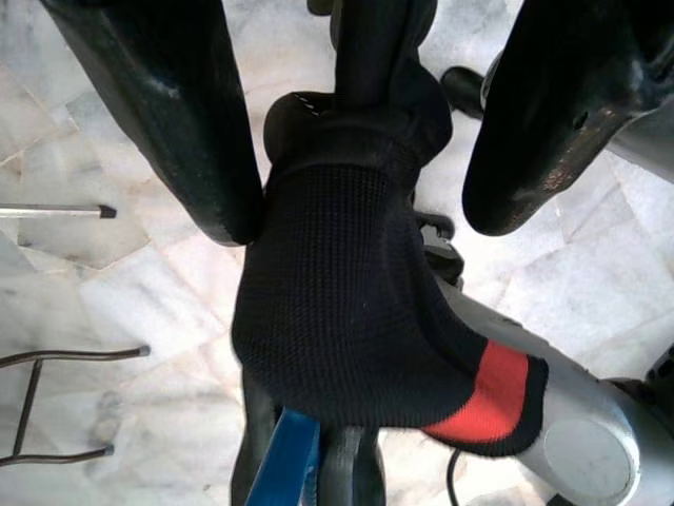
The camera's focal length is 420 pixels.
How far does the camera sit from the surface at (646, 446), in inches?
10.6
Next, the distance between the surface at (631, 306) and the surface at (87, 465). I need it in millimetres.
1419
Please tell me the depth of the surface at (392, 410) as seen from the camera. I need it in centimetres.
7.6
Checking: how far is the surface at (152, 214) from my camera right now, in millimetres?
886
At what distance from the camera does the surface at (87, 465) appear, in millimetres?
1154
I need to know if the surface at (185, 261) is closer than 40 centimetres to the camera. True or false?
false
